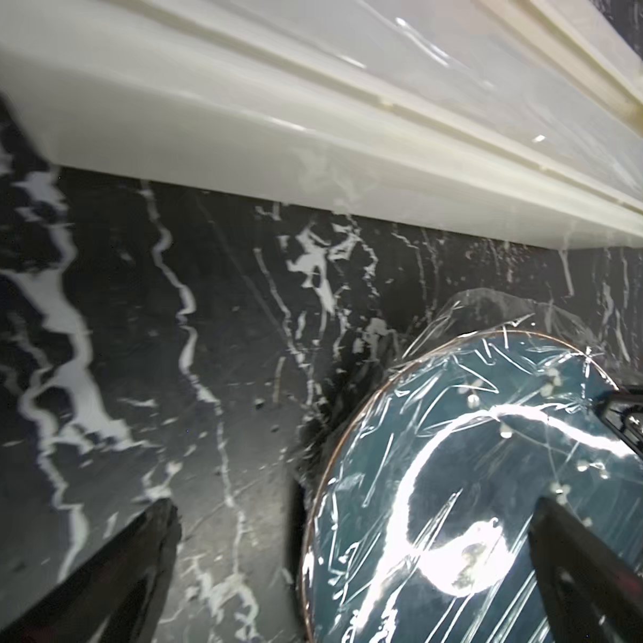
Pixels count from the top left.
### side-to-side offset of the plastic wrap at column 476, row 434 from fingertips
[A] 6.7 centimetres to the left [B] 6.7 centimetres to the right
B

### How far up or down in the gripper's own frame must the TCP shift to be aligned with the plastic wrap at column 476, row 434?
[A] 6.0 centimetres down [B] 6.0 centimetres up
A

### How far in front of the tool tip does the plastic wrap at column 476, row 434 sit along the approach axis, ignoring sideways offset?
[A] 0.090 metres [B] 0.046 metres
A

